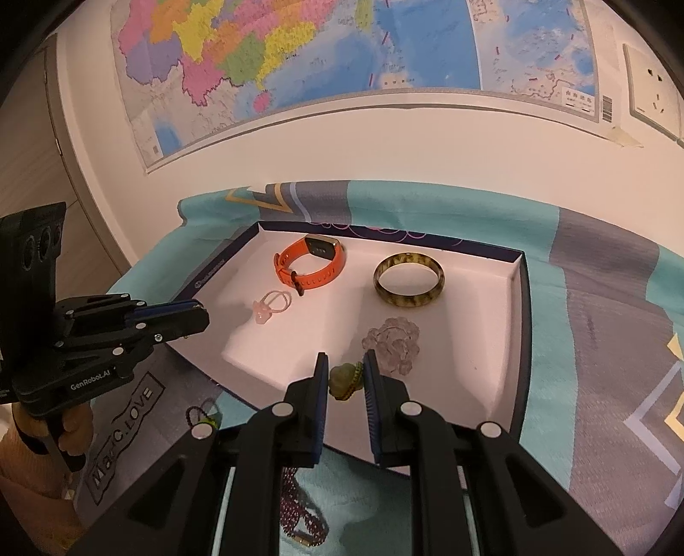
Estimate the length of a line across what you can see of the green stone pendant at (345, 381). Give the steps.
Physical span ≈ 1.9 cm
Edge pixels: (345, 362), (346, 400)
Apparent span = √((346 - 345)² + (400 - 362)²) = 38 px
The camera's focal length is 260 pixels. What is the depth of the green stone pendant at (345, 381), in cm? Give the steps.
Distance = focal length × physical span / apparent span = 260 × 1.9 / 38 = 13.0 cm
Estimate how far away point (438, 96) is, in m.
0.199
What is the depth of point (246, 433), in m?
0.066
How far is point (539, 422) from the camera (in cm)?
11.7
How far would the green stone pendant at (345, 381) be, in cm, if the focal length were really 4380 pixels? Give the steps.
Distance = focal length × physical span / apparent span = 4380 × 1.9 / 38 = 219.0 cm
